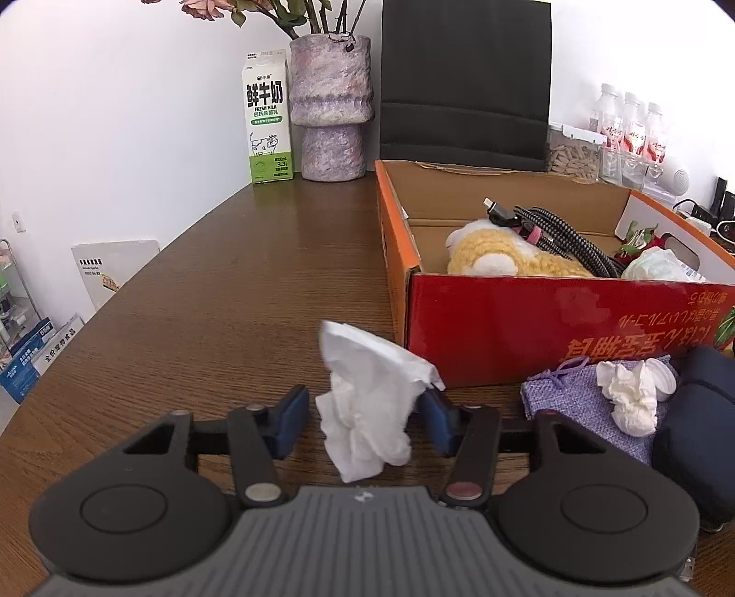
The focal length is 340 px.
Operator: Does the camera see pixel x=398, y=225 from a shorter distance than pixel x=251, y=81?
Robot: yes
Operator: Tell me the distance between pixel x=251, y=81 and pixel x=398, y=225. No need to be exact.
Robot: 46 cm
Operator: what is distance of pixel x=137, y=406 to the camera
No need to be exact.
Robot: 16 cm
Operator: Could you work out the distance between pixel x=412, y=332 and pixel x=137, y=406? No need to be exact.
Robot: 16 cm
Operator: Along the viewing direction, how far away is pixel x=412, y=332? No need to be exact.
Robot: 15 cm
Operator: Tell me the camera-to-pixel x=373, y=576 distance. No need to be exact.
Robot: 4 cm
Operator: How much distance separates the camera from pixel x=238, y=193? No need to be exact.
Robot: 50 cm
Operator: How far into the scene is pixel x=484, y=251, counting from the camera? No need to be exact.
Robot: 18 cm
